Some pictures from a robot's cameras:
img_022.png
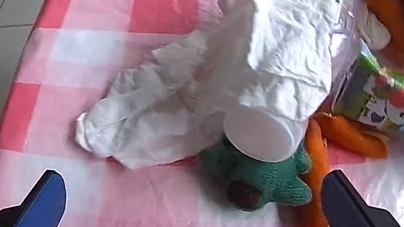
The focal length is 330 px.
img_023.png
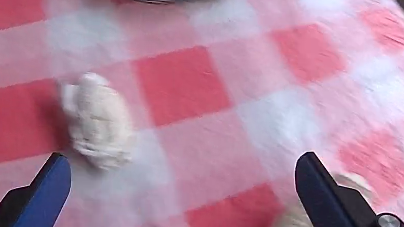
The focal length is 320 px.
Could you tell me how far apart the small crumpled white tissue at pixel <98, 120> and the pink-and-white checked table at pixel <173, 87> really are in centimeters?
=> 6.0 centimeters
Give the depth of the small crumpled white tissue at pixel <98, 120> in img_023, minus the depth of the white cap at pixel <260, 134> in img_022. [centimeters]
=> 2.6 centimeters
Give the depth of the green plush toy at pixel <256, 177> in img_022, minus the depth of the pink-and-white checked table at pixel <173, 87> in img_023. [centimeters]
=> -5.1 centimeters
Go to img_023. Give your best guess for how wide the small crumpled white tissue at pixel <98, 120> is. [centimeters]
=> 4.0 centimeters
